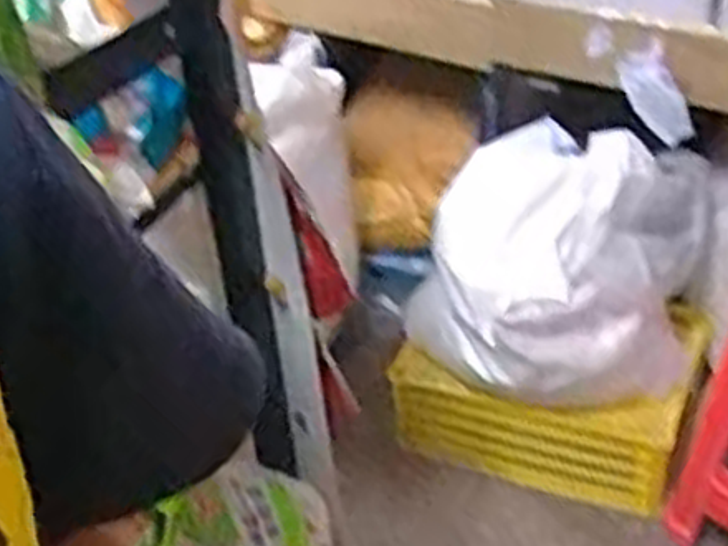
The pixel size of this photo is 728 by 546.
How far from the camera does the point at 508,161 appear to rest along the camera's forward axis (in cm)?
172.8

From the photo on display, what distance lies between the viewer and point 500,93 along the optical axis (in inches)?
66.70

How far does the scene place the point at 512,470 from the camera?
5.507 feet

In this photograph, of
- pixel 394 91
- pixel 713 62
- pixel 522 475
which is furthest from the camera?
pixel 394 91

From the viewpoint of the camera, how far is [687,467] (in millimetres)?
1530

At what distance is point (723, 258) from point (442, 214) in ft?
1.435

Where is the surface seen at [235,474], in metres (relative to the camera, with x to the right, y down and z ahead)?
(-0.107, 0.168, 0.978)

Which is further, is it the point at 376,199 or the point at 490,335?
the point at 376,199

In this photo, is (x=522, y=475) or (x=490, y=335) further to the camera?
(x=522, y=475)

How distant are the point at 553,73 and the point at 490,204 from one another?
231 mm

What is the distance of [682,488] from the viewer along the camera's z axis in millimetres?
1540

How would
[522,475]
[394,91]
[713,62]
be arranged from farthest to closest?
[394,91]
[522,475]
[713,62]

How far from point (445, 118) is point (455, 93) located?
0.043 meters

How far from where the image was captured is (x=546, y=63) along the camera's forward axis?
5.329 ft

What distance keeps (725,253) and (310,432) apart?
30.67 inches

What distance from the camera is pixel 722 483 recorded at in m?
1.494

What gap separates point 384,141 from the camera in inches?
73.88

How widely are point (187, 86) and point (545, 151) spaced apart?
878 millimetres

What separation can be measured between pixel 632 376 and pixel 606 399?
0.049 meters

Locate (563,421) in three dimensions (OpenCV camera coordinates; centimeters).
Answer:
(27.6, 20.5, 159.2)

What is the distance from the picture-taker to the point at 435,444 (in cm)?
175.3

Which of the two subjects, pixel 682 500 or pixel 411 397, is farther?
pixel 411 397

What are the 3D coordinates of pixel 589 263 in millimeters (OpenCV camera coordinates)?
(296, -12, 1512)
